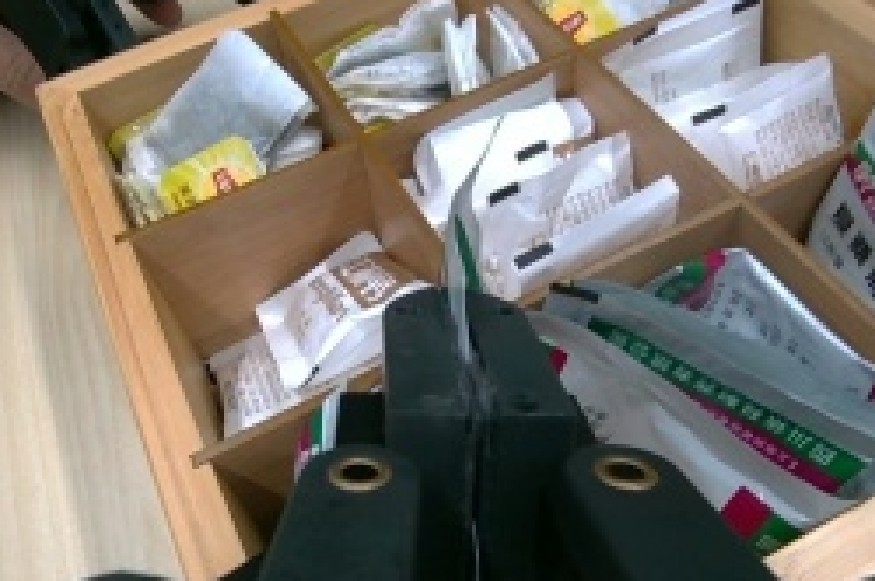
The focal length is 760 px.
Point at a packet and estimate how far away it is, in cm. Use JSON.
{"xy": [820, 432], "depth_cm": 14.8}
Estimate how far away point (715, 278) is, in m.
0.177
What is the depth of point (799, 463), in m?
0.154
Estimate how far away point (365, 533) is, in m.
0.064
